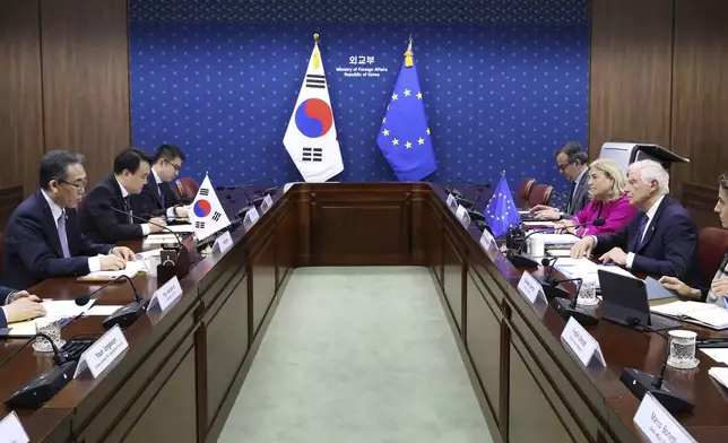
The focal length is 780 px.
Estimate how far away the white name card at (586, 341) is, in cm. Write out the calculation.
Edge pixels: (567, 321), (606, 366)
True span parallel to the image plane ≈ 14.1 cm
Span in pixels = √((606 − 567)² + (366 − 321)²) = 60 px
Depth = focal length × true span ÷ span in pixels = 780 × 14.1 ÷ 60 = 183.3 cm
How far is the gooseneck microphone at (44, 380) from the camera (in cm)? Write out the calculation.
Edge pixels: (45, 334), (11, 408)
True span parallel to the image plane ≈ 16.6 cm
Span in pixels = √((45 − 11)² + (408 − 334)²) = 81 px
Depth = focal length × true span ÷ span in pixels = 780 × 16.6 ÷ 81 = 159.9 cm
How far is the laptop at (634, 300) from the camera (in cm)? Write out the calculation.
Edge pixels: (601, 302), (680, 324)
True span parallel to the image plane ≈ 24.2 cm
Span in pixels = √((680 − 601)² + (324 − 302)²) = 82 px
Depth = focal length × true span ÷ span in pixels = 780 × 24.2 ÷ 82 = 230.2 cm
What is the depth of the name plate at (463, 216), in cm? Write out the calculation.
Edge pixels: (456, 207), (469, 225)
True span parallel to the image plane ≈ 12.4 cm
Span in pixels = √((469 − 456)² + (225 − 207)²) = 22 px
Depth = focal length × true span ÷ span in pixels = 780 × 12.4 ÷ 22 = 439.6 cm
